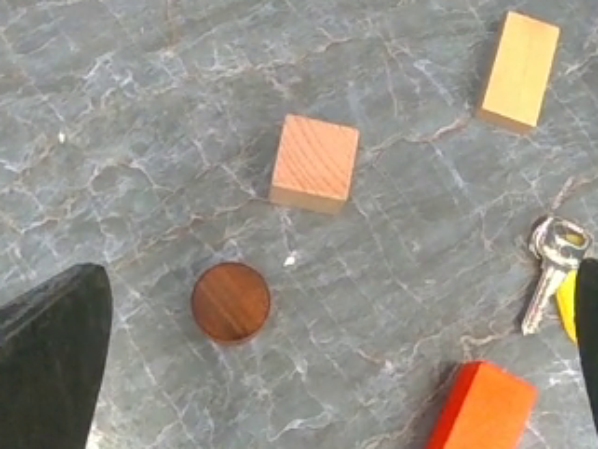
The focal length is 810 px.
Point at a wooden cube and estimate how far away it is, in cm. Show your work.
Position in the image: (317, 151)
Opposite edges: (306, 207), (323, 121)
Apparent size = √((323 − 306)² + (207 − 121)²) = 88 px
Actual size ≈ 3.4 cm
Distance from the camera = focal length × actual size / apparent size = 810 × 3.4 / 88 = 31.3 cm
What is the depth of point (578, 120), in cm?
36.4
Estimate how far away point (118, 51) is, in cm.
34.2
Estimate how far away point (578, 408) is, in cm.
33.1
